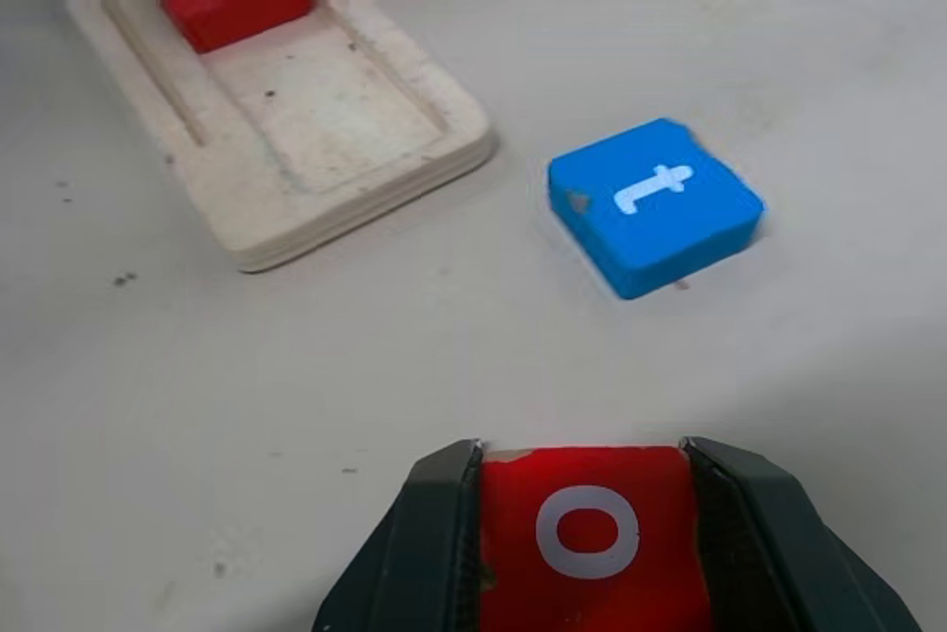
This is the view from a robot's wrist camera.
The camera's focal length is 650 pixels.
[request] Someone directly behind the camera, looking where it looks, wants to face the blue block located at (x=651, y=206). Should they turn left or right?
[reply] Right
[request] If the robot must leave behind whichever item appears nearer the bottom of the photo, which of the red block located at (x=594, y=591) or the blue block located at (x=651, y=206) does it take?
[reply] The blue block
